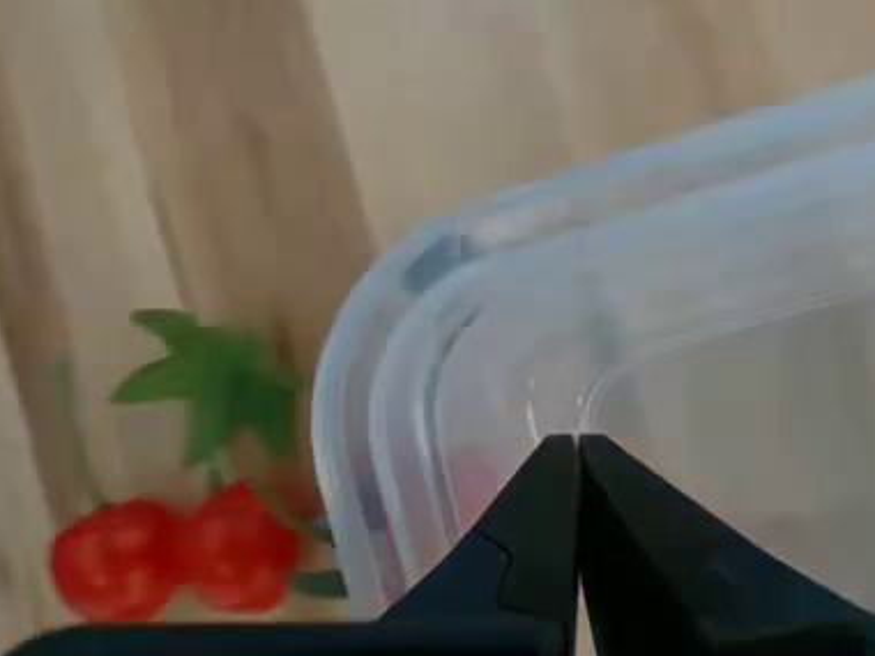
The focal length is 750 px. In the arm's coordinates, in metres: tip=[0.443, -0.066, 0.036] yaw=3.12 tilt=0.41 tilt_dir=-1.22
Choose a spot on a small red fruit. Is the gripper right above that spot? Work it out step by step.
Small red fruit: pixel (116, 565)
Where the gripper would land: (590, 438)
Error right in the picture ≈ -0.092 m
Error up in the picture ≈ -0.025 m
Picture right, in the arm's axes = (cos(yaw), sin(yaw)) = (cos(3.12), sin(3.12)) = (-1.000, 0.022)
Picture up, in the arm's axes = (-sin(yaw), cos(yaw)) = (-0.022, -1.000)
Move = error right × picture right + error up × picture up = -0.092 × (-1.000, 0.022) + (-0.025) × (-0.022, -1.000) = (0.093, 0.023) m
New position = tip + move = (0.443, -0.066) + (0.093, 0.023) = (0.536, -0.043) m
Distance to move = √(0.093² + 0.023²) = 0.096 m
Lined up (within 0.02 m)? 0.096 ≥ 0.02, so no
